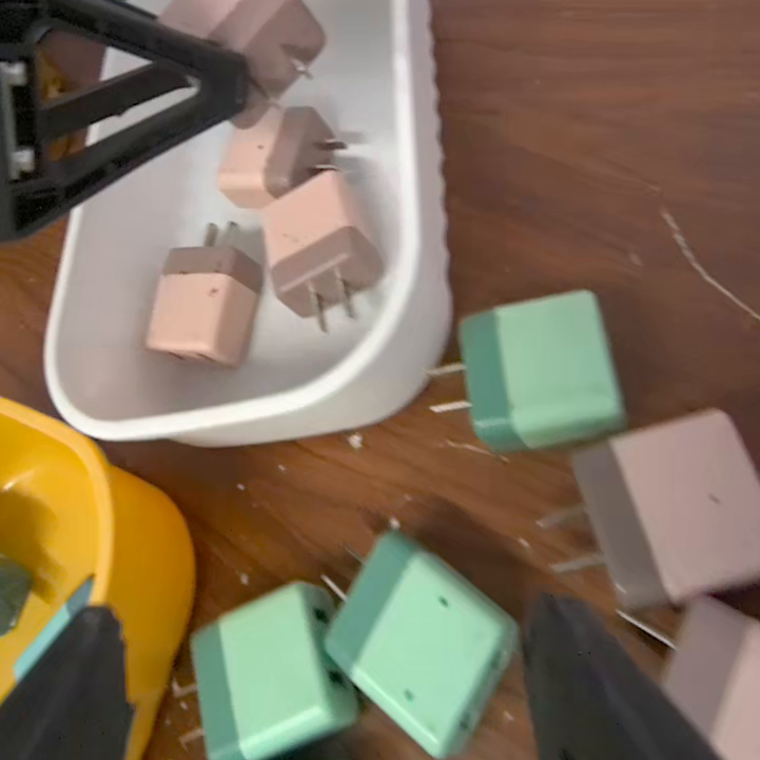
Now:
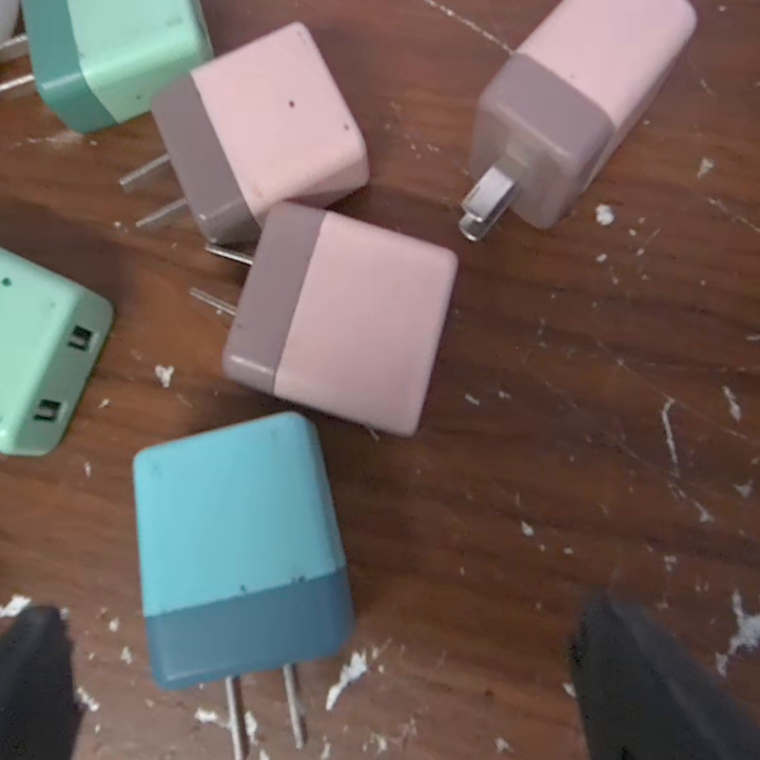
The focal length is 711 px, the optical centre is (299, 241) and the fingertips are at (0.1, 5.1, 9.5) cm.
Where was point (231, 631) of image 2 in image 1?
out of view
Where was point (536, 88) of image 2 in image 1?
out of view
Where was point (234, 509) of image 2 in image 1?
out of view
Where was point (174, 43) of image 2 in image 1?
[596, 408]
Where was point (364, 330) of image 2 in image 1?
out of view
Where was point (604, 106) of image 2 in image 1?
out of view
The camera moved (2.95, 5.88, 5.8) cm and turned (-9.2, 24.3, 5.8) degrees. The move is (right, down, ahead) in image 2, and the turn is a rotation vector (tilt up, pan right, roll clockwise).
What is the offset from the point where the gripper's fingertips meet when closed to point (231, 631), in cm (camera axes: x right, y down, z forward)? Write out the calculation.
Match in image 1: out of view, so can't triangulate
Depth ≈ 14.9 cm
Right of the camera ≈ -1.4 cm
Down from the camera ≈ 7.6 cm
Offset = (right, down, depth) − fingertips = (-1.4, 7.6, 14.9) − (0.1, 5.1, 9.5) = (-1.5, 2.5, 5.4) cm
Between the fingers? no
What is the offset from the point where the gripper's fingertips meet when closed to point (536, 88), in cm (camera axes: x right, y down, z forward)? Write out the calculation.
Match in image 1: out of view, so can't triangulate
Depth ≈ 16.4 cm
Right of the camera ≈ 5.4 cm
Down from the camera ≈ -3.3 cm
Offset = (right, down, depth) − fingertips = (5.4, -3.3, 16.4) − (0.1, 5.1, 9.5) = (5.3, -8.4, 6.9) cm
Between the fingers? no
